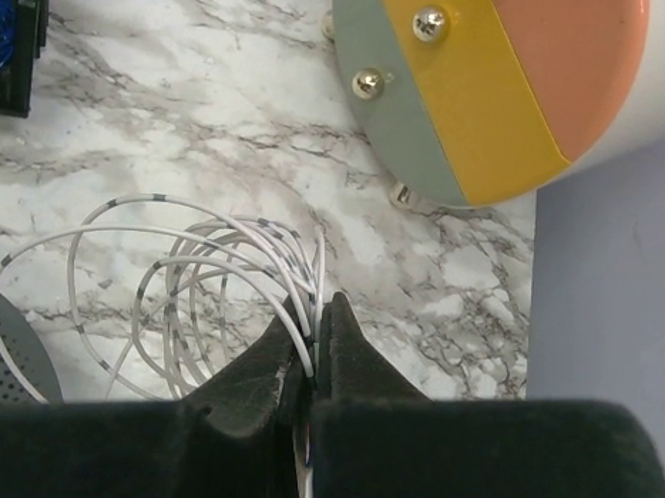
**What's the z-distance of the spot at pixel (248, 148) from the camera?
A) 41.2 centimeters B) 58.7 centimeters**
A

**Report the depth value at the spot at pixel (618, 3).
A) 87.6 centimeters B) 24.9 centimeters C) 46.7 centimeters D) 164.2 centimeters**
B

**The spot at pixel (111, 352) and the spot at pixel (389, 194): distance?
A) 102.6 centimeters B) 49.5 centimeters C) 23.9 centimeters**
C

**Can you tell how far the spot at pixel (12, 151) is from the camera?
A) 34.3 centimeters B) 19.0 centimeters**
A

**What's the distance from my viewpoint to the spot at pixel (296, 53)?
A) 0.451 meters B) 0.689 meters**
A

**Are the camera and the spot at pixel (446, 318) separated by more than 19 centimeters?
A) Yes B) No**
A

